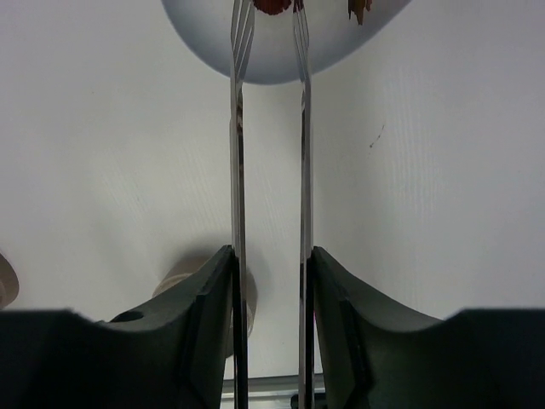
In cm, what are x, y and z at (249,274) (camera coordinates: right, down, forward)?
(-3.1, 7.7, 38.8)

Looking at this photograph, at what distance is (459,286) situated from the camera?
0.363 metres

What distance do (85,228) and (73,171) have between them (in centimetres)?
7.0

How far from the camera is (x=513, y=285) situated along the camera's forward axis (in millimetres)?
355

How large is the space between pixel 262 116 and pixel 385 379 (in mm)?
280

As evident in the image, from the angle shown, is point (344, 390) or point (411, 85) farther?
point (411, 85)

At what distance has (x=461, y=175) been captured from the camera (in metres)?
0.311

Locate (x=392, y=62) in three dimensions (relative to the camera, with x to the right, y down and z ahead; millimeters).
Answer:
(97, -122, 277)

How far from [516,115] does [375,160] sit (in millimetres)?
122

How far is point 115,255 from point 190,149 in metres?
0.172

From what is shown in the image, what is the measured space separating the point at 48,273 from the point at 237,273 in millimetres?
399

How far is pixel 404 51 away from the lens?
272mm

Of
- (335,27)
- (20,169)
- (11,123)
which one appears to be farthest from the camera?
(20,169)

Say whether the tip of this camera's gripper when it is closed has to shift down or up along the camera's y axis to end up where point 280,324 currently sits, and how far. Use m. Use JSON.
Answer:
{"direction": "down", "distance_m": 0.125}

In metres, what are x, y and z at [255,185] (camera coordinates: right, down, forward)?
(-0.020, -0.023, 0.339)

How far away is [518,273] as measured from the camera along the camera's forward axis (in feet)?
1.142

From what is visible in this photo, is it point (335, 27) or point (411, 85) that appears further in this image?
point (411, 85)

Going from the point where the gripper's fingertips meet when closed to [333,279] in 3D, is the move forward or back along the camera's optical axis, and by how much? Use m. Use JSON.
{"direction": "back", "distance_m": 0.049}

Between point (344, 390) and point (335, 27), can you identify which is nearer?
point (344, 390)

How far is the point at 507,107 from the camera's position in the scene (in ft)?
0.925

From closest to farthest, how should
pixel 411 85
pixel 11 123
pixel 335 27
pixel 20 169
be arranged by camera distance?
pixel 335 27 → pixel 411 85 → pixel 11 123 → pixel 20 169

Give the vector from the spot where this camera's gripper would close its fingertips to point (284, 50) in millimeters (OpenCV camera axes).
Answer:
(9, -147, 121)

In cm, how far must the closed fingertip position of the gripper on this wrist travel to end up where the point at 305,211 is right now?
19.5

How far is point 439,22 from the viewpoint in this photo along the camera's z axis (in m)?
0.261

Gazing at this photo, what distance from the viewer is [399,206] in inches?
13.05

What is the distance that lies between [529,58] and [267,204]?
0.255 m

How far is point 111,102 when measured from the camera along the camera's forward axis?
32.0 centimetres
